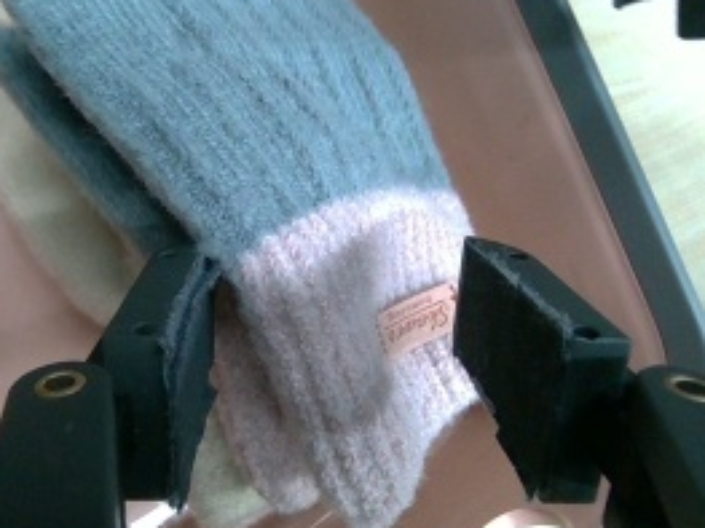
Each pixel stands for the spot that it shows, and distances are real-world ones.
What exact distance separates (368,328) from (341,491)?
28mm

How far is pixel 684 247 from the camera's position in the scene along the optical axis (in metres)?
0.33

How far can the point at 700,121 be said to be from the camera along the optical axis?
0.36 m

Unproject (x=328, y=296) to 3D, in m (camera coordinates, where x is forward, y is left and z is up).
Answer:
(0.096, 0.004, -0.005)

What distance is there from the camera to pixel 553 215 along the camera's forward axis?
0.18 metres

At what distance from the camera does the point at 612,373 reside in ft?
0.23

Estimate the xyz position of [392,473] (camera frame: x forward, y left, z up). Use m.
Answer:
(0.104, -0.007, -0.037)

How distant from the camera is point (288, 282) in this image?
9.1cm

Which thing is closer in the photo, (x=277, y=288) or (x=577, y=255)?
(x=277, y=288)

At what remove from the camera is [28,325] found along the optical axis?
161 mm

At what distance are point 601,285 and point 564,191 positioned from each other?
30 millimetres

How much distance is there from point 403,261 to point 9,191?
0.13 metres

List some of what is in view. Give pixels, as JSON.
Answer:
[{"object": "grey glove", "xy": [255, 97]}]

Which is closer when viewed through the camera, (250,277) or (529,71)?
(250,277)

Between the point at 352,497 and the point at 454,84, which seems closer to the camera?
the point at 352,497

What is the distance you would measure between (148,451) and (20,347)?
11.8cm

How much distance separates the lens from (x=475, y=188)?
0.20 m

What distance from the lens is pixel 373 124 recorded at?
0.403 feet
